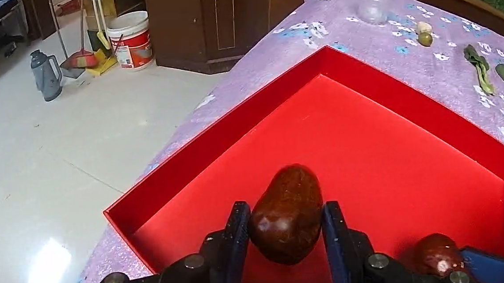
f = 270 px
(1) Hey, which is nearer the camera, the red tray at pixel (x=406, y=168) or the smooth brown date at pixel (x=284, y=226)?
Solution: The smooth brown date.
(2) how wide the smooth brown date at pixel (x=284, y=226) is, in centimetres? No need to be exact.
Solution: Roughly 3 centimetres.
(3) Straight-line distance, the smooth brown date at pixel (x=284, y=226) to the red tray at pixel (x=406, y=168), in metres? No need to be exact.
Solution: Roughly 0.14 metres.
